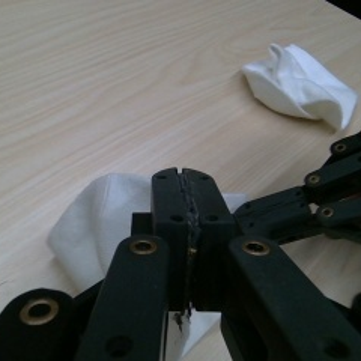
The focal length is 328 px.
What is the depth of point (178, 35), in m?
0.32
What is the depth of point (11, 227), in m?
0.18
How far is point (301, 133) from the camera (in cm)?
26.2
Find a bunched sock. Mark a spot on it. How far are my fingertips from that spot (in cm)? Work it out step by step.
Where the fingertips would meet: at (179, 202), depth: about 11.4 cm
Bunched sock: at (298, 83), depth: about 26.4 cm
Forward = object depth - fingertip depth = 26.4 - 11.4 = 15.0 cm
Right of the fingertips: about 10.9 cm
Down from the fingertips: about -8.7 cm
Distance = sqrt(forward^2 + right^2 + down^2) = sqrt(15.0^2 + 10.9^2 + (-8.7)^2) = 20.5 cm
